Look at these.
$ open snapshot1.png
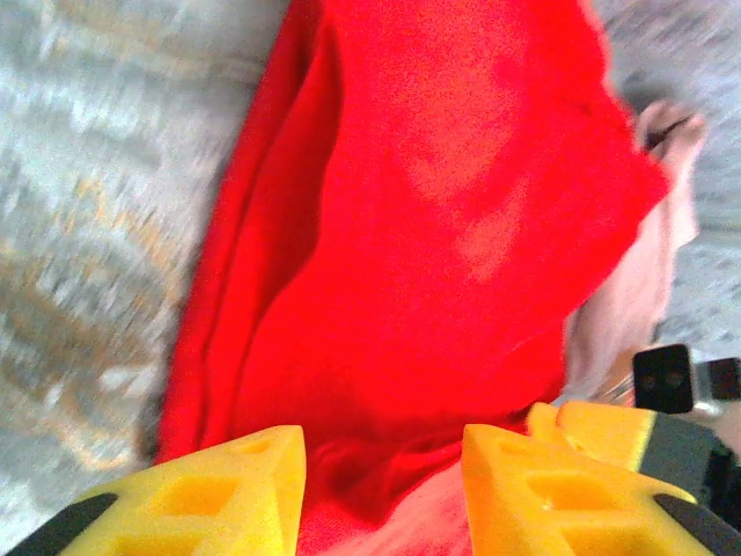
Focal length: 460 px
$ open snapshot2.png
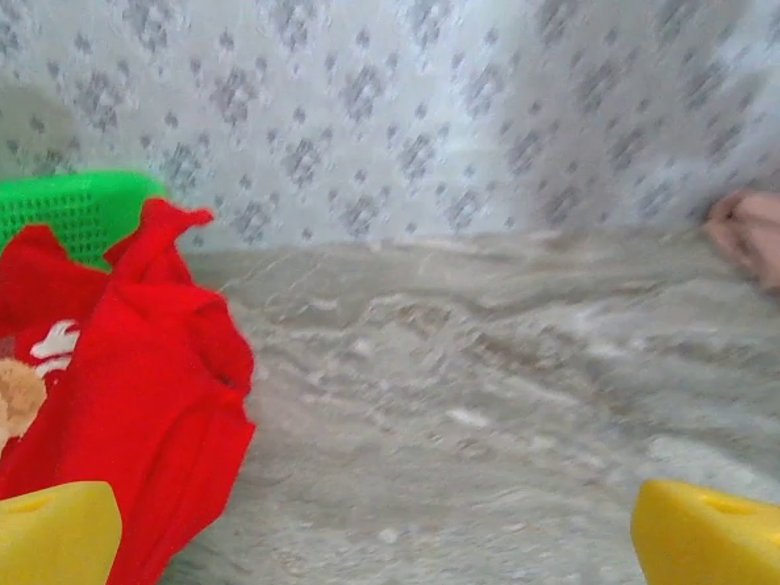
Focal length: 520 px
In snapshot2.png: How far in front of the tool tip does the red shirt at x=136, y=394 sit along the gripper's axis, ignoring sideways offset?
14.5 cm
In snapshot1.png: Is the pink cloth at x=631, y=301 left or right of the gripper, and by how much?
right by 17.1 cm
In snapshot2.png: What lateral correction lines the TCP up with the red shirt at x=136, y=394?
left by 11.8 cm
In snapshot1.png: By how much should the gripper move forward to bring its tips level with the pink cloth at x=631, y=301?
20.5 cm
